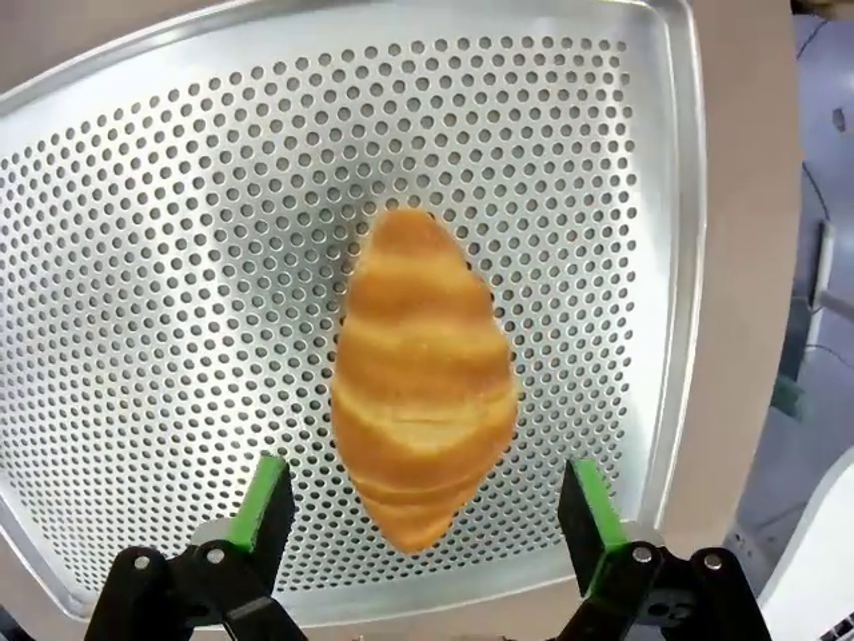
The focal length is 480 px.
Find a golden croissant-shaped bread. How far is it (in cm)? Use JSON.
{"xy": [423, 375], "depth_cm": 15.0}
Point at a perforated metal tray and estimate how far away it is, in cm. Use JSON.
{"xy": [162, 267], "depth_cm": 17.0}
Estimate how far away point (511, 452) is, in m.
0.222
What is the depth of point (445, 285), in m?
0.150
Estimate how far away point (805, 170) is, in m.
1.135
